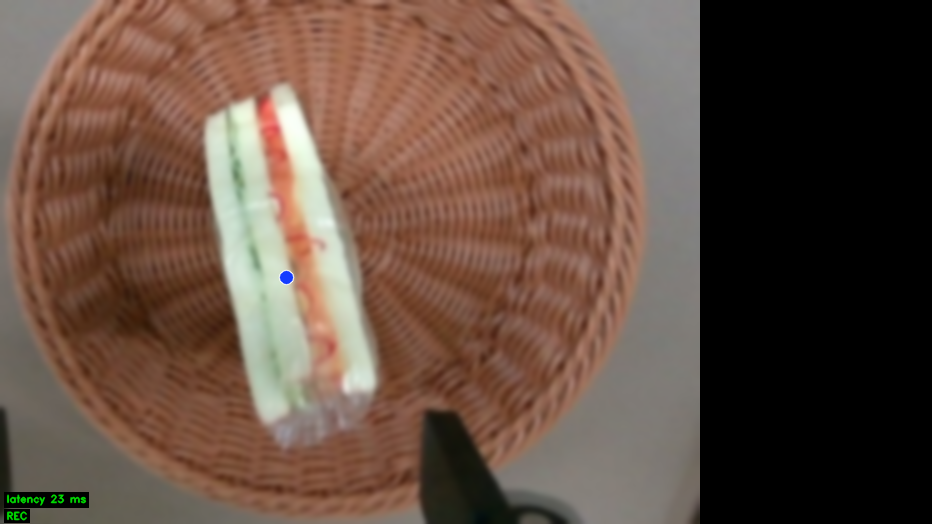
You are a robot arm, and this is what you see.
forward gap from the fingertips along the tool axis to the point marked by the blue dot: 12 centimeters
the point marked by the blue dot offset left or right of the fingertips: right 2 centimeters
